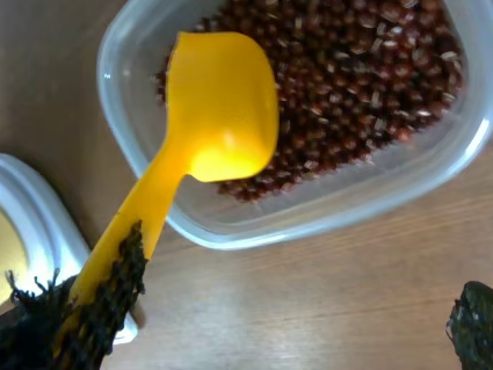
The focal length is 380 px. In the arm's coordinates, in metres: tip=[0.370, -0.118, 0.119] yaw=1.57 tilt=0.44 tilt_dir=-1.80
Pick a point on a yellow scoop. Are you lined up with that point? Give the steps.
Yellow scoop: at (220, 96)
Where the gripper would land: (345, 205)
Gap right in the picture ≈ -0.054 m
Gap up in the picture ≈ 0.038 m
Picture right, in the arm's axes = (cos(yaw), sin(yaw)) = (cos(1.57), sin(1.57)) = (0.001, 1.000)
Picture up, in the arm's axes = (-sin(yaw), cos(yaw)) = (-1.000, 0.001)
Move = gap right × picture right + gap up × picture up = -0.054 × (0.001, 1.000) + 0.038 × (-1.000, 0.001) = (-0.038, -0.054) m
New position = tip + move = (0.370, -0.118) + (-0.038, -0.054) = (0.332, -0.172) m
Distance to move = √((-0.038)² + (-0.054)²) = 0.066 m
Lined up (within 0.02 m)? 0.066 ≥ 0.02, so no
